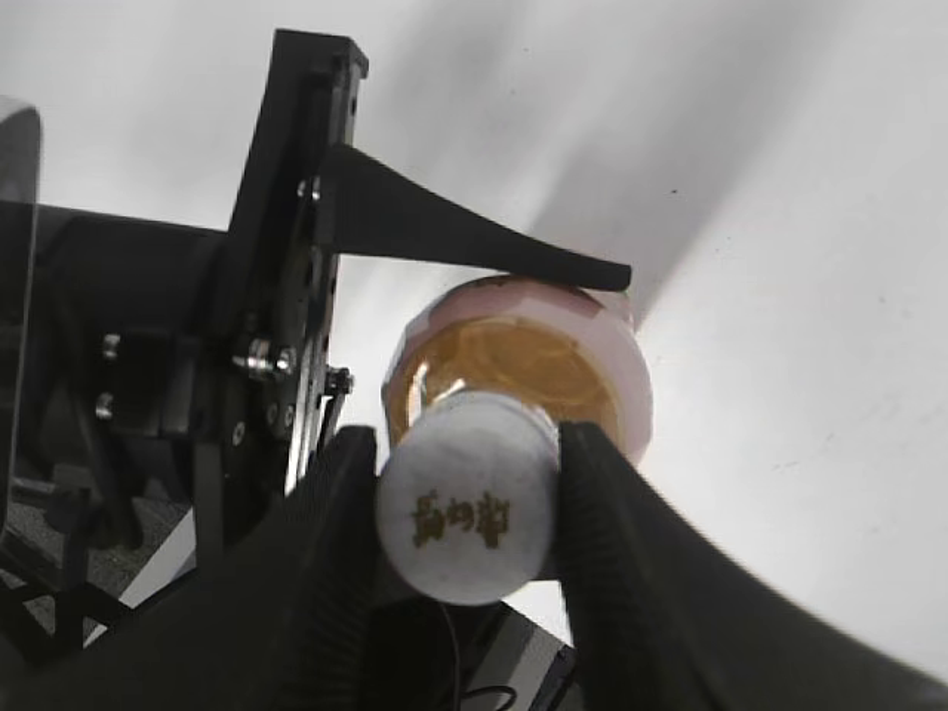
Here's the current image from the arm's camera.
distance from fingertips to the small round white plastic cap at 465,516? 11 mm
